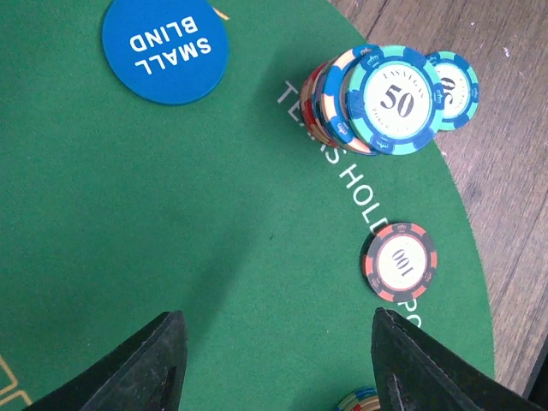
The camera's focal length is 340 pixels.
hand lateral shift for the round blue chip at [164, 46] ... 4.6 centimeters left
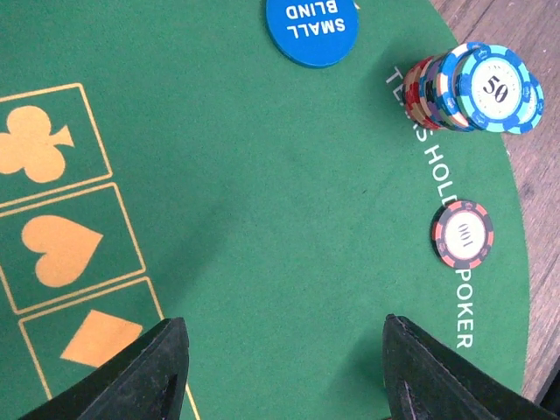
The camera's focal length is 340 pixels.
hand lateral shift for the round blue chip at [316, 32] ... 1.6 centimeters right
